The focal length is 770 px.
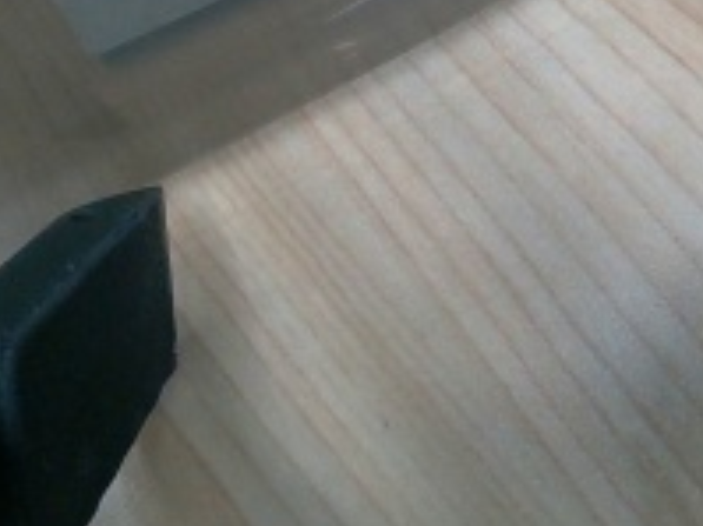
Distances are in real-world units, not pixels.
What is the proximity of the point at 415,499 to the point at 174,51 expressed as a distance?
0.079 meters

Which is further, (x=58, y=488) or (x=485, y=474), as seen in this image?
(x=485, y=474)

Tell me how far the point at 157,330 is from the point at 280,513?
0.027 metres

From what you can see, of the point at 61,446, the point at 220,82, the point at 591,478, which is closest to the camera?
the point at 61,446

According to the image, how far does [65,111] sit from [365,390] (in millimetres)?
65

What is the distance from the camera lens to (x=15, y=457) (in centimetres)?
6.4

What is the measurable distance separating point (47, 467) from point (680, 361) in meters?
0.076

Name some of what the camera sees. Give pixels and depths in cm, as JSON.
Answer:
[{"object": "container wall", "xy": [1, 44], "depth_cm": 12.8}]

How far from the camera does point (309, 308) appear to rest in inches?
4.17

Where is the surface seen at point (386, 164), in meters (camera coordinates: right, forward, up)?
(0.005, 0.114, 0.015)

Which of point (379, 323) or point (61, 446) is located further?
point (379, 323)

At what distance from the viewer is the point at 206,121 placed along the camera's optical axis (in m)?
0.119

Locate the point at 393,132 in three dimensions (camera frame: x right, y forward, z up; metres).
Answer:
(0.007, 0.116, 0.020)

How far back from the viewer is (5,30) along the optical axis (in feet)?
0.422

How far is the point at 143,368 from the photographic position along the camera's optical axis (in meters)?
0.087

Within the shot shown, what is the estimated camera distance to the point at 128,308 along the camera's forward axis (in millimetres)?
80

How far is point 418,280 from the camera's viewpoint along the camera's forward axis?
0.106 meters

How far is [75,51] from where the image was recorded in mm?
126
